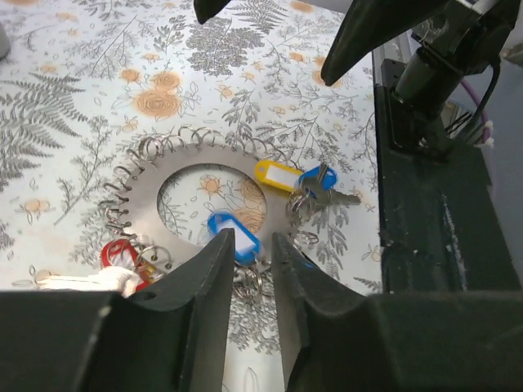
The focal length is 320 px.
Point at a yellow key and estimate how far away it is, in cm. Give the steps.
Pixel: (271, 173)
Opposite edges: (255, 167), (296, 182)
Size in the image = √((296 − 255)² + (182 − 167)²) = 44 px
Real size ≈ 3.8 cm
Distance = focal length × real size ÷ size in the image = 320 × 3.8 ÷ 44 = 27.6 cm
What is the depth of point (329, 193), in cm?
27.9
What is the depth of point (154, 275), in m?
0.218
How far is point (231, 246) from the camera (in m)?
0.137
